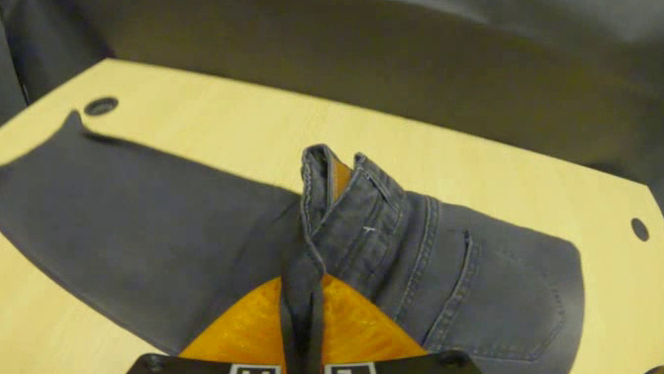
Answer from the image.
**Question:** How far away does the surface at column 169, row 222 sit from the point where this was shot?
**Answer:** Around 9.3 in

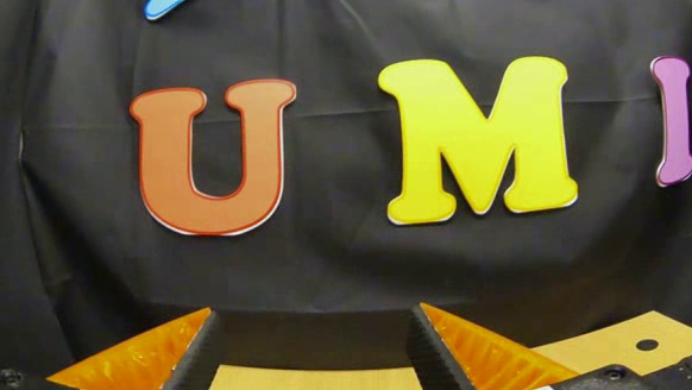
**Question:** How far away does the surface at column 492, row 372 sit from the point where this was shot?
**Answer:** Around 3.5 in

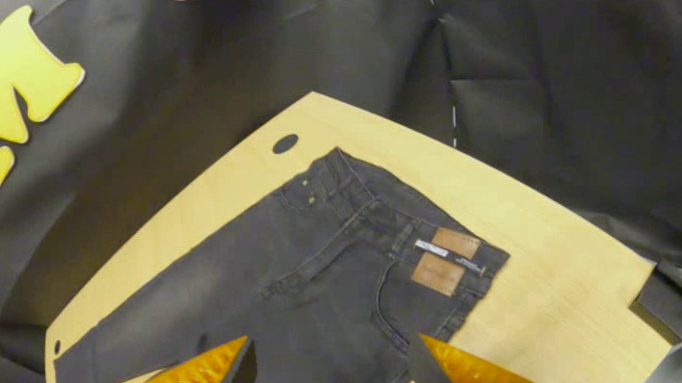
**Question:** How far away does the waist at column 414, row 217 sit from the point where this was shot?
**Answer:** Around 12.0 in

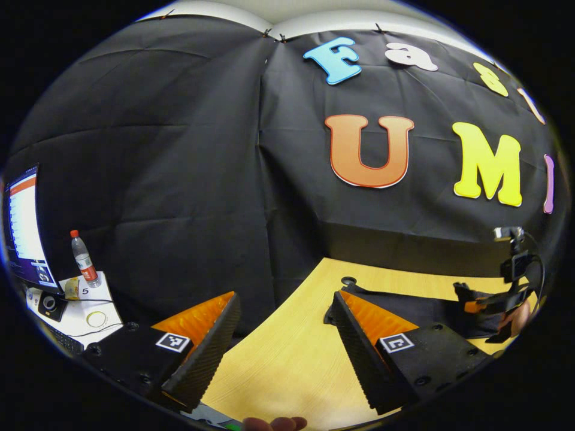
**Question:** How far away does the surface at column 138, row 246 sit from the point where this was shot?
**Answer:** Around 18.3 in

